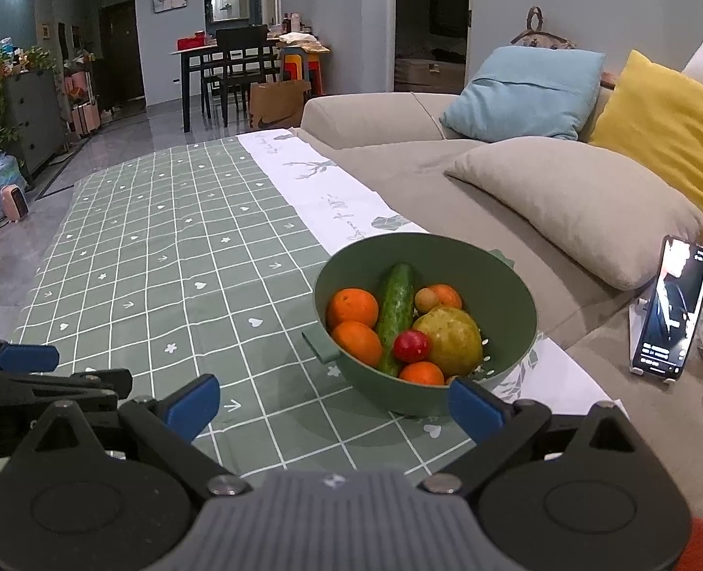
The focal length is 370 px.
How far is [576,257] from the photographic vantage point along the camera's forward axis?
1.497 ft

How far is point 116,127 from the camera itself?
10.885 ft

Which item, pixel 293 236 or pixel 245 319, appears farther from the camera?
pixel 293 236

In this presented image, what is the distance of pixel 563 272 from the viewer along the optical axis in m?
0.476

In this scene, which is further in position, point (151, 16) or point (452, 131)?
point (151, 16)

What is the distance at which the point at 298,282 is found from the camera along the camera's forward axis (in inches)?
17.32

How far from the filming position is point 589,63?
0.741 meters

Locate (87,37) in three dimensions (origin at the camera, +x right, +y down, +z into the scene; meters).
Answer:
(-3.784, -3.676, 3.355)

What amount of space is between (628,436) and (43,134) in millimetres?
3791

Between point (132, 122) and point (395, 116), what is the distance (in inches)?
152.07

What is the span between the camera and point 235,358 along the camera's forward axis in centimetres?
34.4

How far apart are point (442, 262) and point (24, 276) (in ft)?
5.553

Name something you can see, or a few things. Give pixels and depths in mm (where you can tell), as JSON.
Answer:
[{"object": "stand", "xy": [637, 333]}, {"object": "small red fruit", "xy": [411, 346], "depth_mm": 290}, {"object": "cucumber", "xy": [397, 304], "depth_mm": 335}, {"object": "green bowl", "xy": [513, 274], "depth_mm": 329}, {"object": "sofa", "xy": [390, 117], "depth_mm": 991}, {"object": "yellow-green fruit", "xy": [453, 341], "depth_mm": 295}]

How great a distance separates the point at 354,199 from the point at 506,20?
1243 millimetres

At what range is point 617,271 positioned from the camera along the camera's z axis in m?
0.386

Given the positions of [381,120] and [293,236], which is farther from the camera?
[381,120]

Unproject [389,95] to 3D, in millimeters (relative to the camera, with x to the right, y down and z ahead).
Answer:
(128, -611, 1071)

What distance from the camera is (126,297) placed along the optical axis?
0.411 metres
